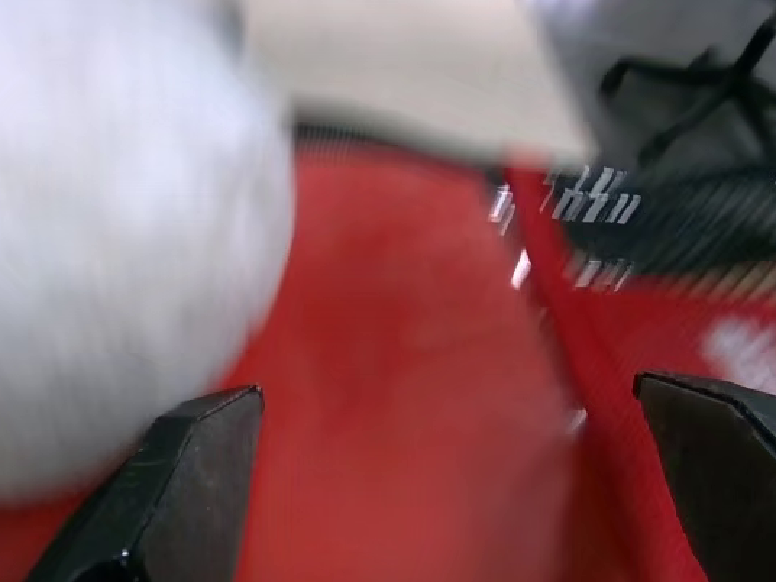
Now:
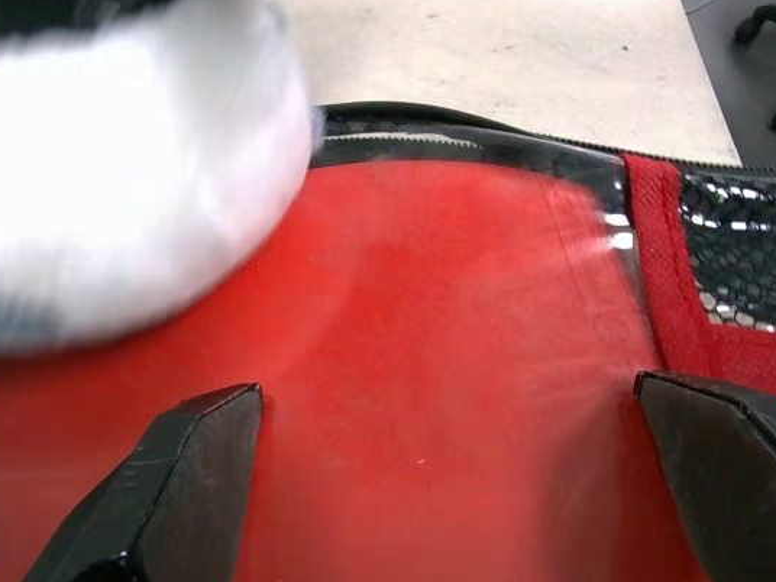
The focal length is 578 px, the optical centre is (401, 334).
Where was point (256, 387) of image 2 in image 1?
on the gripper
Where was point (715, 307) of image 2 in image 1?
moved
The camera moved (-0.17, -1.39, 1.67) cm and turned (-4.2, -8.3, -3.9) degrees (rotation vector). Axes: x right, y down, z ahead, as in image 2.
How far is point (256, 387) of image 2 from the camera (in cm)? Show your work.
Match in image 1: it moves with the camera, so can't triangulate
Estimated depth ≈ 10.0 cm
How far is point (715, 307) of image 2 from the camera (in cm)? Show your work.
Match in image 1: it moved, so can't triangulate
Estimated depth ≈ 11.4 cm
